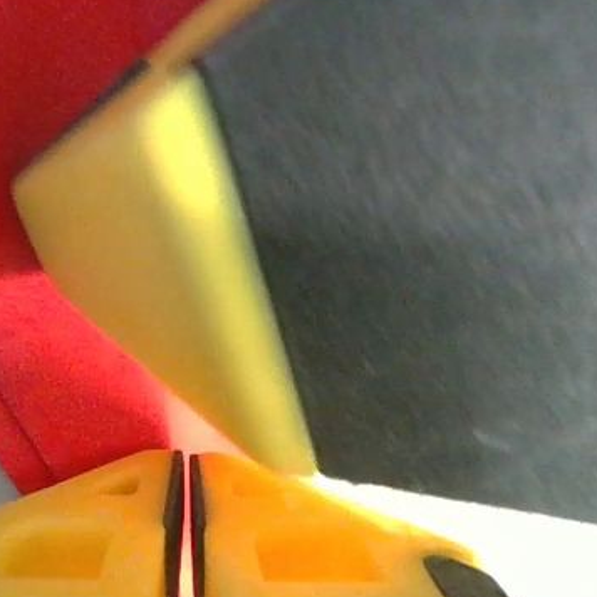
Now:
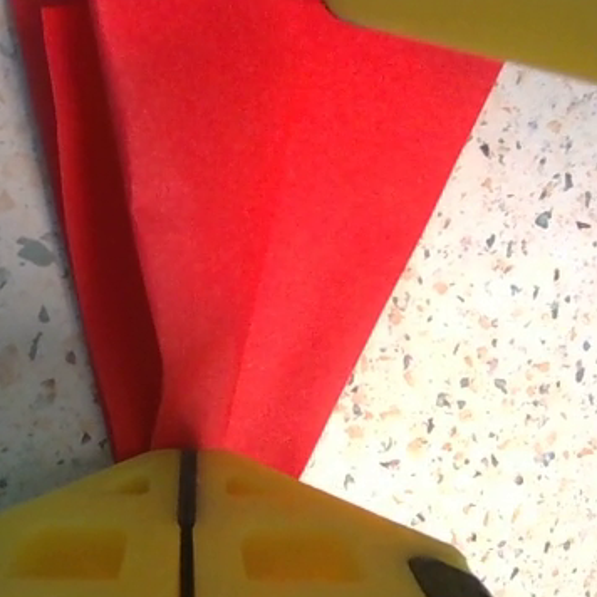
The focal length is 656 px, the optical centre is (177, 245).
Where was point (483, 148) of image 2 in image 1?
hidden
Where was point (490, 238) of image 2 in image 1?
hidden
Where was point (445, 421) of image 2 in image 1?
hidden
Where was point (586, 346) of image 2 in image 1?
hidden
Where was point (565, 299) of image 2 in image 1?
hidden
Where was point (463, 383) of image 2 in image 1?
hidden
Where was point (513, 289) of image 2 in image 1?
hidden
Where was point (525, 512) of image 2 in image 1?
hidden
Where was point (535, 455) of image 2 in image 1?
hidden
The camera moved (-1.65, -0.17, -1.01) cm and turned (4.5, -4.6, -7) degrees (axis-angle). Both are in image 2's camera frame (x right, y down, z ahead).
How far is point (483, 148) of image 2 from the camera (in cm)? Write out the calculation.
Match in image 1: hidden, so can't triangulate
Depth ≈ 11.6 cm
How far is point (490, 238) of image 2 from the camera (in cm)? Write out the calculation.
Match in image 1: hidden, so can't triangulate
Depth ≈ 11.9 cm
